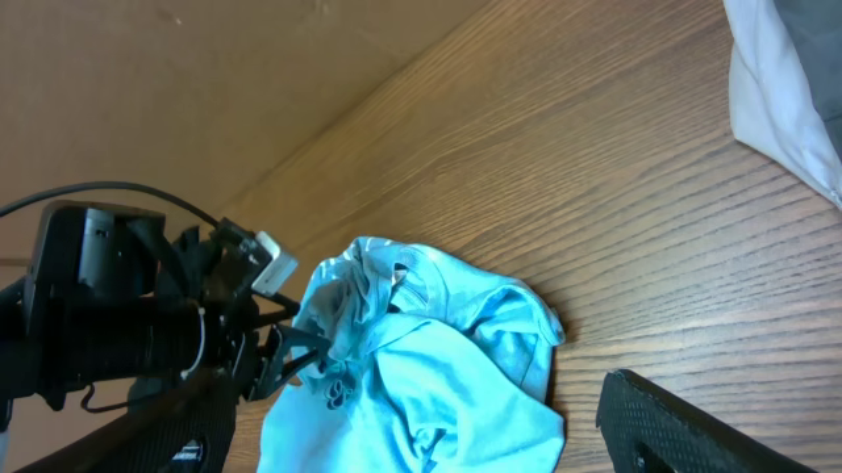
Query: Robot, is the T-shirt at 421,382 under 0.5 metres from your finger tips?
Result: yes
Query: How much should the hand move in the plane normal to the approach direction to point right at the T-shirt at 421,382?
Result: 0.002 metres right / 0.212 metres down
